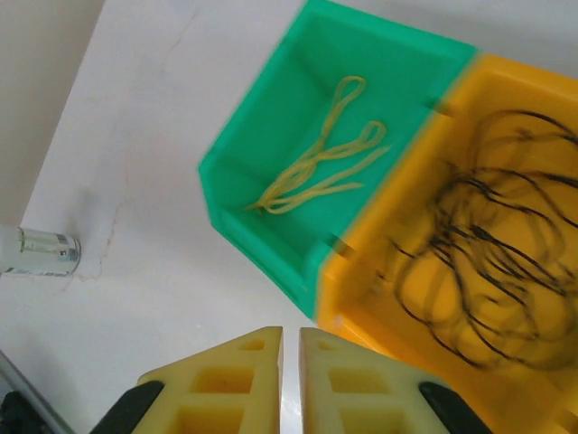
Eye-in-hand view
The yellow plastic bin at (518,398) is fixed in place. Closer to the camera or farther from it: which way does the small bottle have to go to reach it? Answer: closer
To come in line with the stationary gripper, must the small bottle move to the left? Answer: no
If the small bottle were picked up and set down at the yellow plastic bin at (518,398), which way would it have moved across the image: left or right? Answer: right
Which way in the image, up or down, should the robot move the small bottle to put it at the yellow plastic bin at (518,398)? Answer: down
